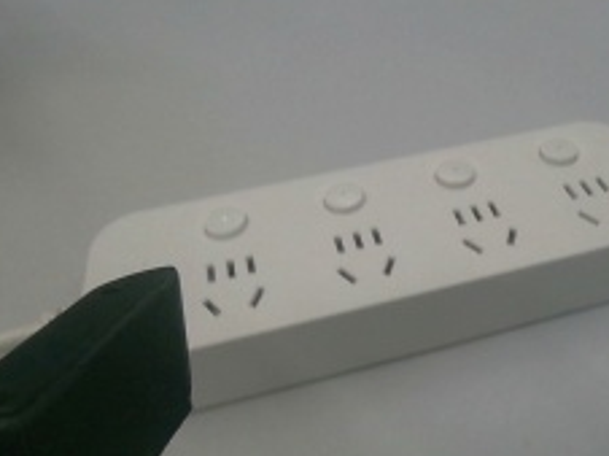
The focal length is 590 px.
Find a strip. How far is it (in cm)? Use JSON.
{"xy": [400, 257], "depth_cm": 19.1}
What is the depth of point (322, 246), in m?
0.195
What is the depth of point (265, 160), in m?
0.283
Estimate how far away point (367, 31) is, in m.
0.377
